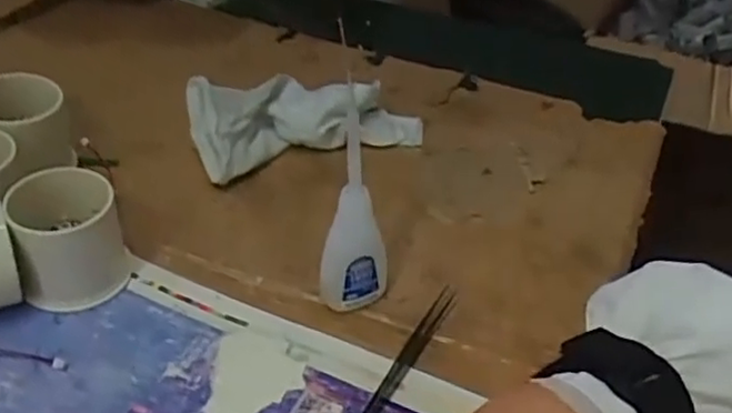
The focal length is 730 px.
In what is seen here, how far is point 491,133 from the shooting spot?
507 millimetres

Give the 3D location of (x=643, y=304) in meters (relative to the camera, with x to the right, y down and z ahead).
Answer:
(0.111, 0.039, 0.296)

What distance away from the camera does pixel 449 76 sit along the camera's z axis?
58.3 centimetres

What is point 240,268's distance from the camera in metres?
0.392

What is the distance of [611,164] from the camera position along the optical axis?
0.498 metres

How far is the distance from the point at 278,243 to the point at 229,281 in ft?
0.124

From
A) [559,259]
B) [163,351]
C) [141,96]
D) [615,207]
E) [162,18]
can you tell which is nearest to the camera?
[163,351]

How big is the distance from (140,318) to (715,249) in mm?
964

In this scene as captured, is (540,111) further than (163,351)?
Yes

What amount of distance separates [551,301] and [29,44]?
0.446 m

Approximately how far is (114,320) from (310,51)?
308mm

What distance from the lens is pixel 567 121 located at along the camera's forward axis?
53.8 cm

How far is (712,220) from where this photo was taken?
42.13 inches

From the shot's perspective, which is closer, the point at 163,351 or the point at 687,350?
the point at 687,350

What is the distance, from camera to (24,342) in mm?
335

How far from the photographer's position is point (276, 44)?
0.624m

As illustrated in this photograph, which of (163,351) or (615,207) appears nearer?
(163,351)

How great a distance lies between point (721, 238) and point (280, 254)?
88.8 cm

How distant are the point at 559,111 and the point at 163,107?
290mm

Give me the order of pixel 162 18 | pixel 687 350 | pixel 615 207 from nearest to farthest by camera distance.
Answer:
pixel 687 350
pixel 615 207
pixel 162 18

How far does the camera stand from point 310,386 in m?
0.329

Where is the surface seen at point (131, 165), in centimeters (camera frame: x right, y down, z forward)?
(-14.8, -2.6, 45.4)

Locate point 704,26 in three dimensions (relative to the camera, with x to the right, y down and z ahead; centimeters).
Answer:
(68.9, -36.8, 152.0)
